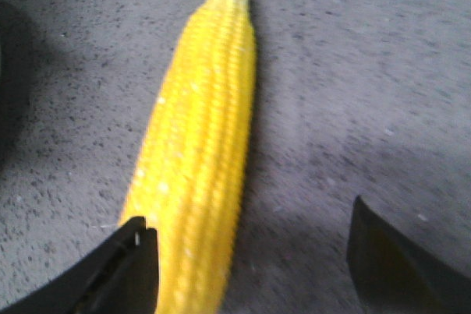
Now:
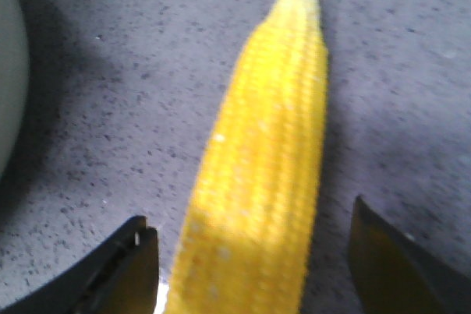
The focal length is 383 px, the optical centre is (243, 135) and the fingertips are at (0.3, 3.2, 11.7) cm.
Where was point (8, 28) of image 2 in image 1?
out of view
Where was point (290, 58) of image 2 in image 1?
[219, 33]
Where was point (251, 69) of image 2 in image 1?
[187, 44]
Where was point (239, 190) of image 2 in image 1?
[175, 138]
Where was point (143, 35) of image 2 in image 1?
[102, 30]
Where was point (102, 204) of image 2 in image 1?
[68, 175]
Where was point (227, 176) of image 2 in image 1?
[165, 128]
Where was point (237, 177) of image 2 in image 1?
[173, 128]
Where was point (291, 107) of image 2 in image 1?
[219, 71]
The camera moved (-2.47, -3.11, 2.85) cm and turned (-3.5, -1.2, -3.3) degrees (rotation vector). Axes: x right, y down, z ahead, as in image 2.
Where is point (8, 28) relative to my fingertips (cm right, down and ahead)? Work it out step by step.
Match in image 1: out of view, so can't triangulate
Depth by eye: about 18.0 cm
Right of the camera = (x - centre x) * depth / focal length = (8 - 243) * 18.0 / 383 = -11.0 cm
Down from the camera = (y - centre y) * depth / focal length = (28 - 135) * 18.0 / 383 = -5.0 cm
Offset = (right, down, depth) - fingertips = (-11.0, -5.0, 18.0) - (0.3, 3.2, 11.7) = (-11.3, -8.2, 6.3) cm
Between the fingers? no
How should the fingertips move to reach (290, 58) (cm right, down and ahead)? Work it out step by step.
Match in image 1: (219, 33)
Lens distortion: small
Corrected for the turn = (219, 33) rotated by (3.5, 1.2, 3.3) degrees = (233, 7)
Parallax in x = 233 - 290 = -57 px
Pixels from centre = 233 - 243 = -10 px
Depth = (focal length * move right - pixels from centre * move ahead) / parallax = (383 * (-2.47) - (-10) * 2.85) / (-57) = (-946.01 - (-28.5)) / (-57) = -917.51 / (-57) = 16.1 cm
Right of the camera = (x - centre x) * depth / focal length = (290 - 243) * 16.1 / 383 = 2.0 cm
Down from the camera = (y - centre y) * depth / focal length = (58 - 135) * 16.1 / 383 = -3.2 cm
Offset = (right, down, depth) - fingertips = (2.0, -3.2, 16.1) - (0.3, 3.2, 11.7) = (1.7, -6.4, 4.4) cm
Between the fingers? no
